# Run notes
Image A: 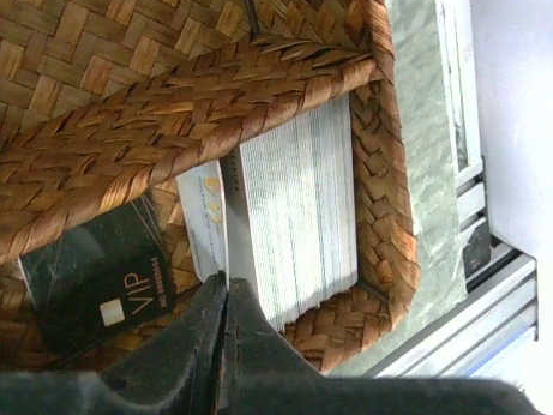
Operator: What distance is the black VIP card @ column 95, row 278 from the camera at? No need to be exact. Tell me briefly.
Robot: The camera is 0.21 m from the black VIP card @ column 95, row 278.
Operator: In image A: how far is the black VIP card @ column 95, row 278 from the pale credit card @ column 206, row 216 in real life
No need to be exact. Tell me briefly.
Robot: Best guess: 0.06 m.
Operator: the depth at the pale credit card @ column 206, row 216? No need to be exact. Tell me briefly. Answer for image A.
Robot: The depth is 0.19 m.
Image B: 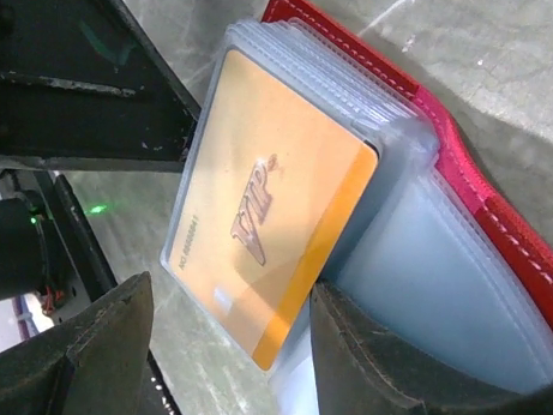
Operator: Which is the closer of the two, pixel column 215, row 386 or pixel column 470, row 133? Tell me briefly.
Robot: pixel column 470, row 133
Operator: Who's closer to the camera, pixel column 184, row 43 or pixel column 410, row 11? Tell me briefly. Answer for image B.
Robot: Pixel column 410, row 11 is closer.
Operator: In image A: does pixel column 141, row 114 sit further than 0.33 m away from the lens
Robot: nope
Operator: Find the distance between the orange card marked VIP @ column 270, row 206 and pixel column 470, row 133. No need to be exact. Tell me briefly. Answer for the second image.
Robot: Straight line: 0.05 m.
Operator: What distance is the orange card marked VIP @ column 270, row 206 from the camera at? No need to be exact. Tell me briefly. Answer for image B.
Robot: Approximately 0.14 m.
